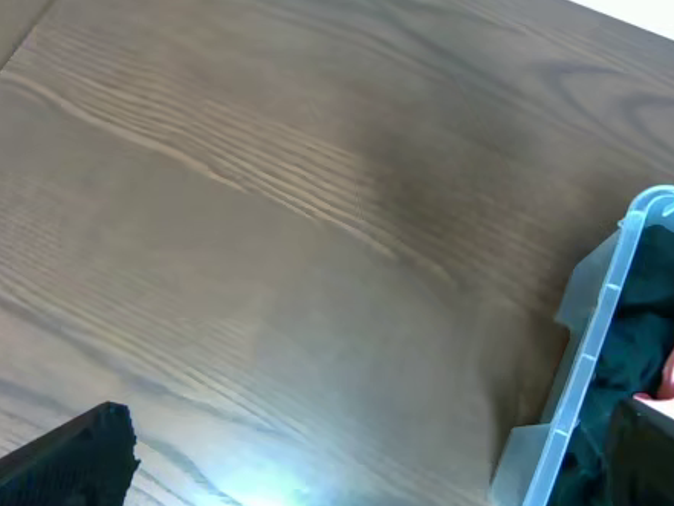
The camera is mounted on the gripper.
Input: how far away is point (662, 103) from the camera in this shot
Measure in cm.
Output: 49.7
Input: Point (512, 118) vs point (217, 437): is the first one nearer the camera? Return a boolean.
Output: False
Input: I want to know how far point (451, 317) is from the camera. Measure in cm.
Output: 44.8
